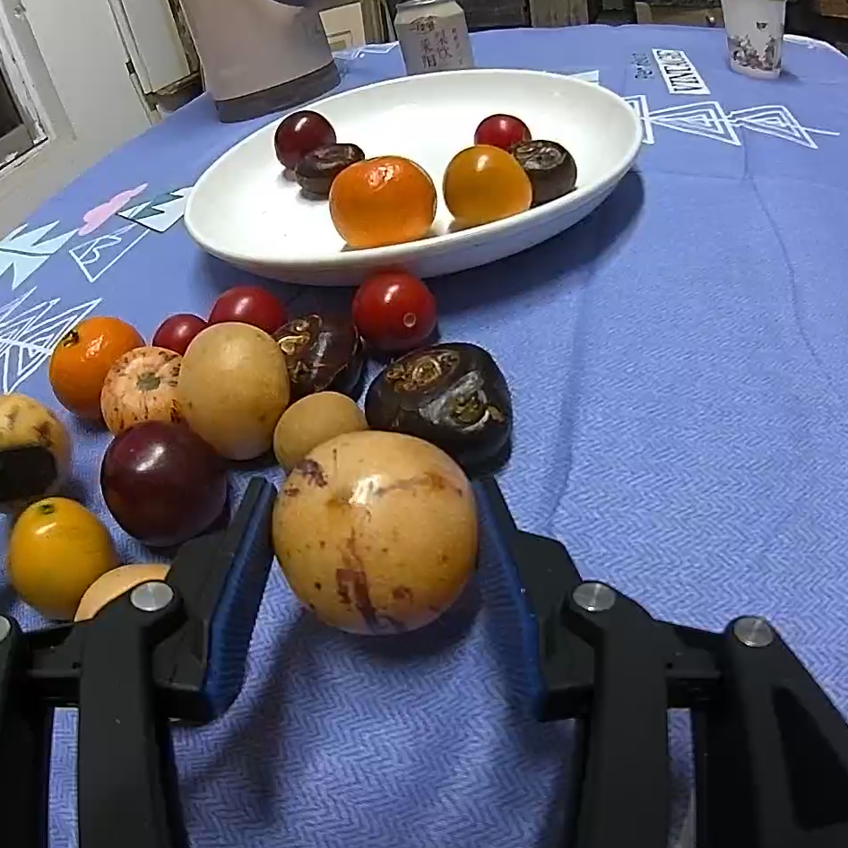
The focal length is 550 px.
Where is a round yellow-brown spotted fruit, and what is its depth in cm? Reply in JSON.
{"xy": [376, 520], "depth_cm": 9.6}
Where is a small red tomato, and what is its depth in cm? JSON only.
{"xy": [396, 314], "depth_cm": 19.0}
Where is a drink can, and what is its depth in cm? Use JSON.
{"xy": [431, 27], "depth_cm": 41.6}
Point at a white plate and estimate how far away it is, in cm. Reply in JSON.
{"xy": [246, 212], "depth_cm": 31.5}
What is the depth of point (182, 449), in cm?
15.2
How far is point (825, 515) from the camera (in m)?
0.107
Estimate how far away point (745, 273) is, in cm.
18.6
